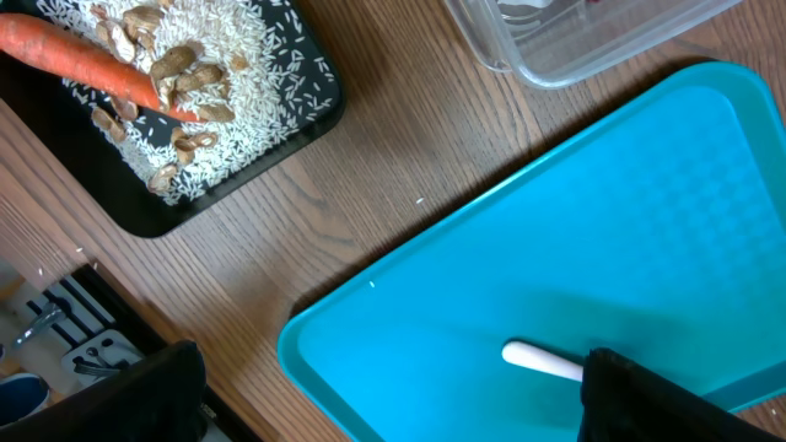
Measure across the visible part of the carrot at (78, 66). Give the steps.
Physical size ≈ 2.6 cm
Edges: (74, 80), (88, 42)
Size in the image = sqrt((88 - 74)^2 + (80 - 42)^2) = 40 px
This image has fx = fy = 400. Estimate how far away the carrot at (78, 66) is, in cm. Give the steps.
Distance = focal length * physical size / size in the image = 400 * 2.6 / 40 = 26.0 cm
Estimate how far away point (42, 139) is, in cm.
27.0
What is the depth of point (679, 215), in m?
0.30
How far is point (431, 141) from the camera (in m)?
0.29
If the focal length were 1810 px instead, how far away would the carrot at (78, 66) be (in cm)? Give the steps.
Distance = focal length * physical size / size in the image = 1810 * 2.6 / 40 = 117.7 cm
